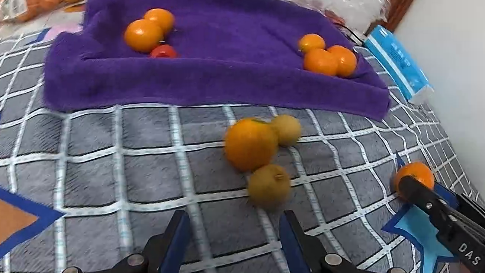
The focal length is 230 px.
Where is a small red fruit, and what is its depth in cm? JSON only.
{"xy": [163, 51], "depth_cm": 16.5}
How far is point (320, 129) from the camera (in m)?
0.203
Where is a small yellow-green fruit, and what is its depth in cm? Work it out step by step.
Location: (287, 126)
Opposite edges: (281, 114), (293, 144)
Apparent size = √((293 - 281)² + (144 - 114)²) = 32 px
Actual size ≈ 2.5 cm
Distance from the camera = focal length × actual size / apparent size = 230 × 2.5 / 32 = 18.0 cm
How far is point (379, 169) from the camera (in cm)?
19.6
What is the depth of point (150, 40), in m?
0.174
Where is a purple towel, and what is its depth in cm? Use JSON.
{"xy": [235, 41], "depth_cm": 24.0}
